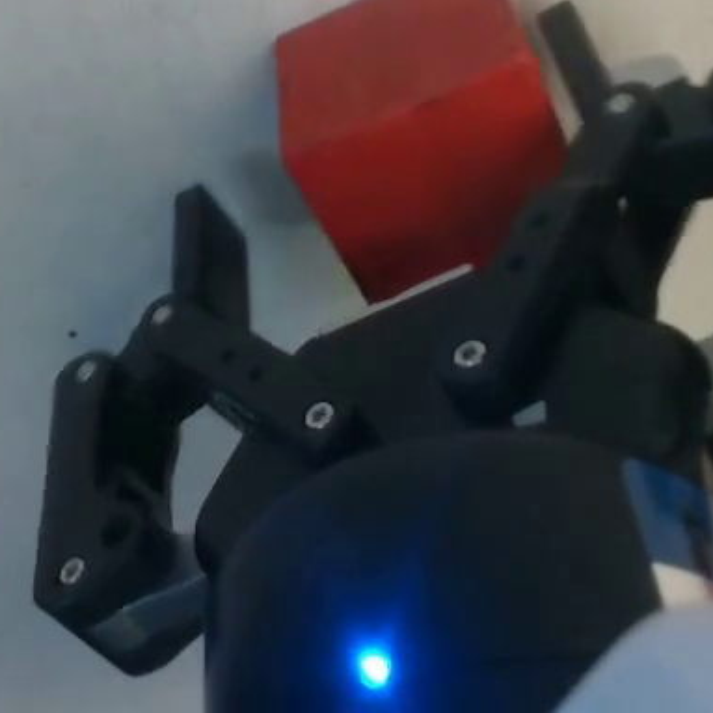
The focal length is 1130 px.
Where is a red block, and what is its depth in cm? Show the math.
Pixel: (417, 118)
Edge pixels: (297, 185), (543, 77)
Apparent size = sqrt((543 - 297)^2 + (185 - 77)^2) = 269 px
True size ≈ 4.6 cm
Distance = focal length * true size / apparent size = 1130 * 4.6 / 269 = 19.3 cm
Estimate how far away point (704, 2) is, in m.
0.25
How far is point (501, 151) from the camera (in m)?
0.20
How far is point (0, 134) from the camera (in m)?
0.27
